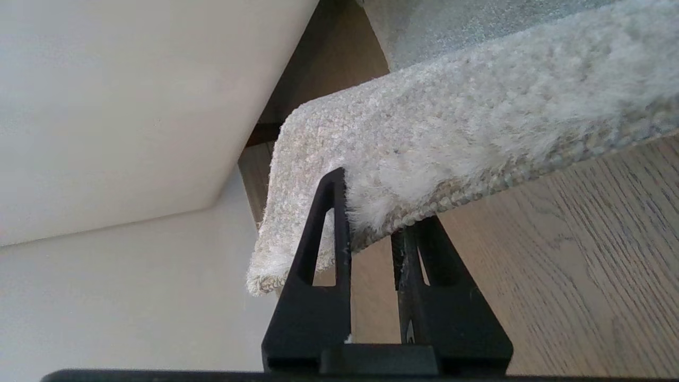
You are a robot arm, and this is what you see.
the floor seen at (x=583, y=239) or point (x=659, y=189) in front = Point (x=659, y=189)
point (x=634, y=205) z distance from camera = 295 mm
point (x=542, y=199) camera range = 353 mm
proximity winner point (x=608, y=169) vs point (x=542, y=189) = Point (x=608, y=169)
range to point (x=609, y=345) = 314 mm
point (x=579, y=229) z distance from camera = 329 mm
